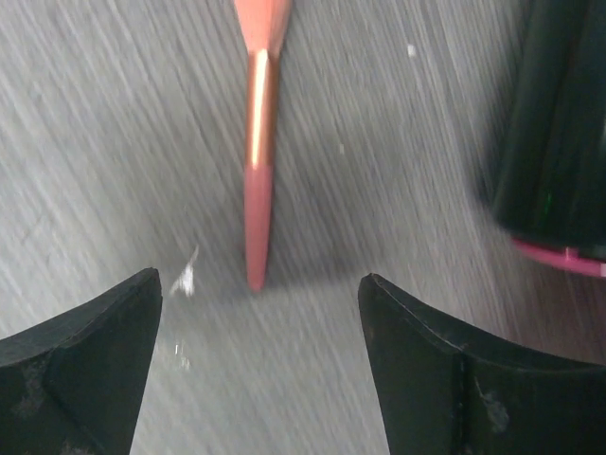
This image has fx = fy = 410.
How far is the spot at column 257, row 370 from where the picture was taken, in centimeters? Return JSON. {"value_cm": 18.2}
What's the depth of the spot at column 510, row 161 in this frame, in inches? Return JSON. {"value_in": 6.2}
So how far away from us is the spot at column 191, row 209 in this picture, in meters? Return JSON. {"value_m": 0.159}
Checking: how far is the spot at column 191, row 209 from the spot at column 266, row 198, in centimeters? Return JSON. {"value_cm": 3.0}
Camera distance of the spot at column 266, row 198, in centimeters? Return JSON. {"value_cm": 15.9}
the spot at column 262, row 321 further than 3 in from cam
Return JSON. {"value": true}
